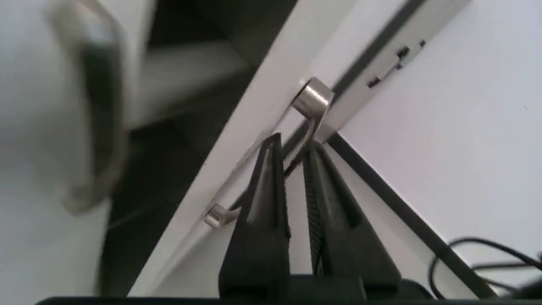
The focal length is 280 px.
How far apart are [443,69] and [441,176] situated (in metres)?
0.397

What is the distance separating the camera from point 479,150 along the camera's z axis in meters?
0.925

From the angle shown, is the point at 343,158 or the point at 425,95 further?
the point at 343,158

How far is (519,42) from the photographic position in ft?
2.551

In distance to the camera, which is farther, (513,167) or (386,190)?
(386,190)

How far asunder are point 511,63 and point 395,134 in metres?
0.399

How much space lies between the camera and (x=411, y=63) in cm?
94.1

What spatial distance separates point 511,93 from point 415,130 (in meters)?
0.290

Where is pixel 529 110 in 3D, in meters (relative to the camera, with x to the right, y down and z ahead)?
(0.797, -0.137, 0.818)

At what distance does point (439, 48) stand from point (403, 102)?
20.7 cm

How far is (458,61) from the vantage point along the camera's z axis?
34.15 inches

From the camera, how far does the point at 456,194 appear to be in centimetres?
102.0

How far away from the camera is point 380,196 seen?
1170 mm

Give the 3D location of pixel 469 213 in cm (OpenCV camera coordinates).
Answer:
(75.0, 21.5, 100.2)

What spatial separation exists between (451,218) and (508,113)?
42.4 centimetres

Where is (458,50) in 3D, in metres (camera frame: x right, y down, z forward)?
(0.605, -0.334, 0.855)

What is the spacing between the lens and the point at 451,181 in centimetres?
101.0

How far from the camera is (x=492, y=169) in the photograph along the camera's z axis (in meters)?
0.924

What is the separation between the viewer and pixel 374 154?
1141 millimetres

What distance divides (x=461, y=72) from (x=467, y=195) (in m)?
0.450

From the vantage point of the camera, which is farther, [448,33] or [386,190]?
[386,190]
